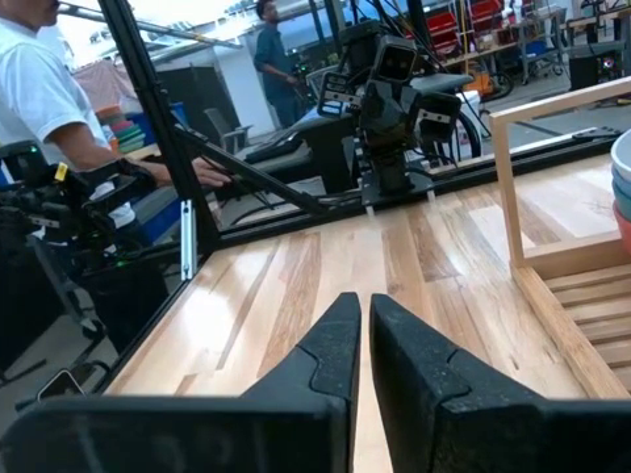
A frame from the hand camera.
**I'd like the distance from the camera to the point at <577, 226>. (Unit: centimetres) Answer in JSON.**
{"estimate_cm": 48.5}

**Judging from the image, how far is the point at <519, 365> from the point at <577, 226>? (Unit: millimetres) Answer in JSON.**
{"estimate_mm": 251}

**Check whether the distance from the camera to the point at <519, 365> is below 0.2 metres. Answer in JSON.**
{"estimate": false}

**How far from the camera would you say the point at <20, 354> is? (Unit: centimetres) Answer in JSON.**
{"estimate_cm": 308.3}

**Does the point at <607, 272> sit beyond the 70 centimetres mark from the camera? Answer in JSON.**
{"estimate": false}

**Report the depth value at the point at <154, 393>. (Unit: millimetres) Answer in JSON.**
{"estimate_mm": 435}

